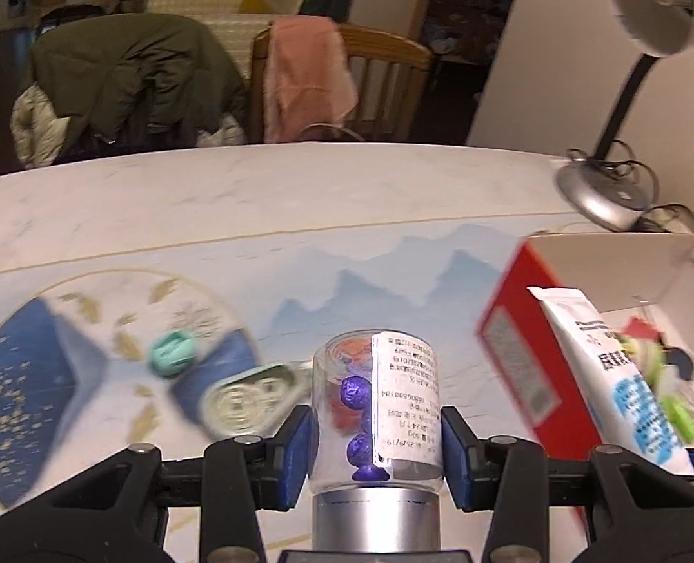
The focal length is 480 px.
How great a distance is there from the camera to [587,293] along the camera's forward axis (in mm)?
433

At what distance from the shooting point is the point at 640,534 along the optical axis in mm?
55

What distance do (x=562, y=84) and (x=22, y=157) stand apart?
4.306 ft

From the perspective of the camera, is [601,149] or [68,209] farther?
[601,149]

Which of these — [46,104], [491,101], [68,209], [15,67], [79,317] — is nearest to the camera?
[79,317]

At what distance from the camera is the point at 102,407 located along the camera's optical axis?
306 mm

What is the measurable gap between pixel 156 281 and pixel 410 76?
3.174 feet

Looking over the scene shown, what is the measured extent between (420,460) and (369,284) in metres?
0.33

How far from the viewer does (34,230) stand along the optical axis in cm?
42.2

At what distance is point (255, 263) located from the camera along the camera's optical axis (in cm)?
44.0

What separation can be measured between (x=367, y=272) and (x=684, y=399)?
34.9cm

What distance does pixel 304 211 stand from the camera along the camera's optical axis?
0.51 metres

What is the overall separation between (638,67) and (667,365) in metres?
0.44

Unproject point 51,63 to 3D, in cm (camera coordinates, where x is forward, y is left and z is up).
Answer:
(89.5, 69.7, 51.6)

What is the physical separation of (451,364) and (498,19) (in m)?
3.73

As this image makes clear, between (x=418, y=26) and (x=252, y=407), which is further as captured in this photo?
(x=418, y=26)

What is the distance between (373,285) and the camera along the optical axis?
0.44 metres

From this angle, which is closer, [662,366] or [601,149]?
[662,366]

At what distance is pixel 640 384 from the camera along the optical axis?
17.0 cm

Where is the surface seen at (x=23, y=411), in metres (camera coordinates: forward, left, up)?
(0.287, 0.239, -0.091)

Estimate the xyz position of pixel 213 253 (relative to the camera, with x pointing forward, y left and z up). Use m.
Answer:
(0.440, 0.124, 0.027)

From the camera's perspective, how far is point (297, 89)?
3.527 feet

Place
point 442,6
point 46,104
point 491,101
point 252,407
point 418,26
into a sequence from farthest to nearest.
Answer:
point 442,6 > point 418,26 > point 491,101 > point 46,104 > point 252,407
